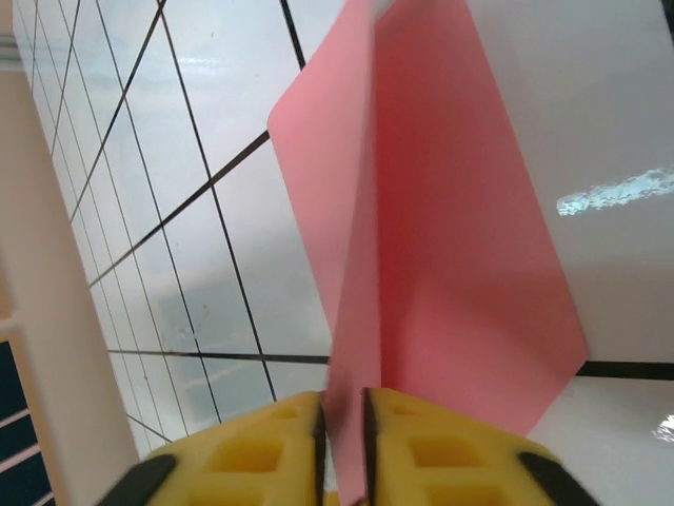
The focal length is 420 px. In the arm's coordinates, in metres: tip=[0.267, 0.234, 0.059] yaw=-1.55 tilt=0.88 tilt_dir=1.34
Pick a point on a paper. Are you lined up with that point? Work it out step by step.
Paper: pixel (452, 242)
Going straight down, the gripper lands at: (466, 344)
Offset right in the image ≈ -0.006 m
Offset up in the image ≈ 0.030 m
Image right, in the arm's axes = (cos(yaw), sin(yaw)) = (cos(-1.55), sin(-1.55)) = (0.021, -1.000)
Image up, in the arm's axes = (-sin(yaw), cos(yaw)) = (1.000, 0.021)
Move = offset right * image right + offset up * image up = -0.006 * (0.021, -1.000) + 0.030 * (1.000, 0.021) = (0.030, 0.007) m
Target = tip + move = (0.267, 0.234) + (0.030, 0.007) = (0.297, 0.241) m
Length of the move = sqrt(0.030^2 + 0.007^2) = 0.031 m
Lined up (within 0.02 m)? 0.031 >= 0.02, so no
